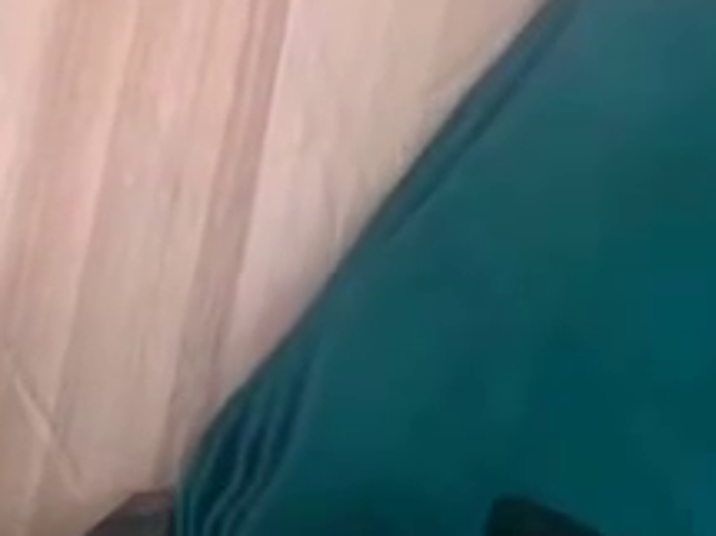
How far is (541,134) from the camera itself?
0.116m

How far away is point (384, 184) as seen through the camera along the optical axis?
110 mm

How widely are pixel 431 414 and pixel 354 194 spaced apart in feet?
0.075

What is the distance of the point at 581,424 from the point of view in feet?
0.372

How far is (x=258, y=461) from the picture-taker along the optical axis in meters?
0.099

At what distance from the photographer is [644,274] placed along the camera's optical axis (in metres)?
0.119

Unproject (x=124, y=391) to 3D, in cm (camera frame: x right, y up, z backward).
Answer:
(-2.1, -1.1, -9.6)

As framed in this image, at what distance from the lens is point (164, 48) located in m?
0.102

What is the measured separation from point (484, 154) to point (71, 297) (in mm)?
44

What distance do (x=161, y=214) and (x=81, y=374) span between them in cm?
1.7

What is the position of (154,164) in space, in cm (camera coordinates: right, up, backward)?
(-1.9, 0.9, -10.0)

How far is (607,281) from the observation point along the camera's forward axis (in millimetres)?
117

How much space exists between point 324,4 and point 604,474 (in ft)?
0.181

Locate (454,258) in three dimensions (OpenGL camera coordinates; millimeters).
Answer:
(9, 1, -111)

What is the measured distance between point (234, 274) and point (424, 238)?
0.020 metres

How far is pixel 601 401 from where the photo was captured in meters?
0.115

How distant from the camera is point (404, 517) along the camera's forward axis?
10.4 cm
